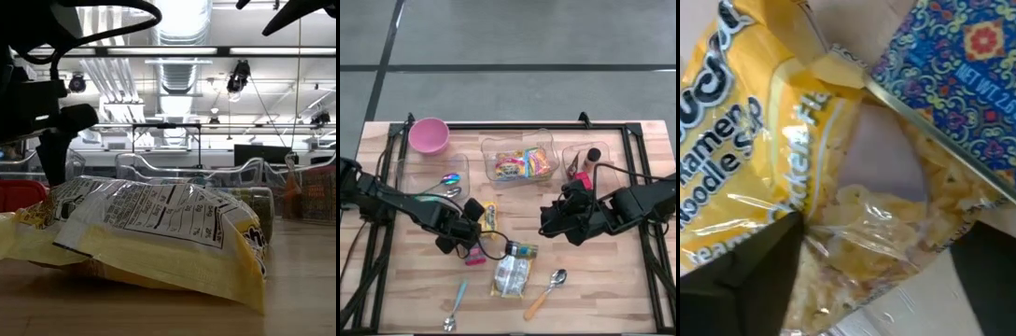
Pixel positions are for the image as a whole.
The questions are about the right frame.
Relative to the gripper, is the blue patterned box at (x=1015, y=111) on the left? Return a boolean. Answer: False
